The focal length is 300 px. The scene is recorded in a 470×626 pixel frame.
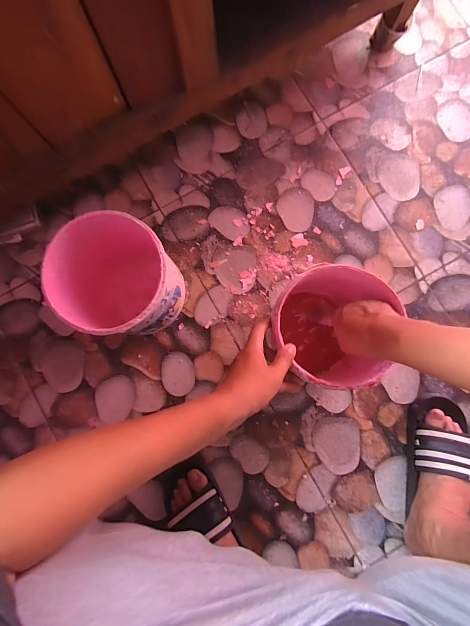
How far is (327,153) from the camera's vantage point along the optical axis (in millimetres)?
644

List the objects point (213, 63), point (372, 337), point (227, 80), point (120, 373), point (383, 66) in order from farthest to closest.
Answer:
point (383, 66) → point (120, 373) → point (227, 80) → point (213, 63) → point (372, 337)

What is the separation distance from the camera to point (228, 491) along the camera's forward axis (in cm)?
57.7

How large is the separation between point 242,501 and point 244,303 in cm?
38.2

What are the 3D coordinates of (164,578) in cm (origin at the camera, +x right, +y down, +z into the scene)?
(-6.2, 23.1, 25.9)

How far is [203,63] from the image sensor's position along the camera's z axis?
1.500 feet

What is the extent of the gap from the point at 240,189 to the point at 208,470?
1.877ft

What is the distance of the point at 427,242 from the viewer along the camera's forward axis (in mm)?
619

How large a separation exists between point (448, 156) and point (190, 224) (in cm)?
57.1

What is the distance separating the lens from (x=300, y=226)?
62.4 cm

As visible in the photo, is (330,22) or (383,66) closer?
(330,22)

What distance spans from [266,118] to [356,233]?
0.320 meters

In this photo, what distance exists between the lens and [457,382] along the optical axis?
0.278 meters

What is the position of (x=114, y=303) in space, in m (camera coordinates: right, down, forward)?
(-0.230, -0.018, 0.570)

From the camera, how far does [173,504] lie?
21.86 inches

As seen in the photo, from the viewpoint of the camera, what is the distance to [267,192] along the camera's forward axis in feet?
2.077

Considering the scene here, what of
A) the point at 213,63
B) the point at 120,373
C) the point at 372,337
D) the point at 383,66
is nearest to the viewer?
the point at 372,337

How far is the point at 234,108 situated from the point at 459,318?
65.0cm

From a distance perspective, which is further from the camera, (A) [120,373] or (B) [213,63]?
(A) [120,373]

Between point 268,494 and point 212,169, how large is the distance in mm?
671

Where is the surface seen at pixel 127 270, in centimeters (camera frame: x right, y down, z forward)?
(-20.8, -8.2, 57.3)

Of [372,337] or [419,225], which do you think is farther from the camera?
[419,225]

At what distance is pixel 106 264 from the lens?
534mm
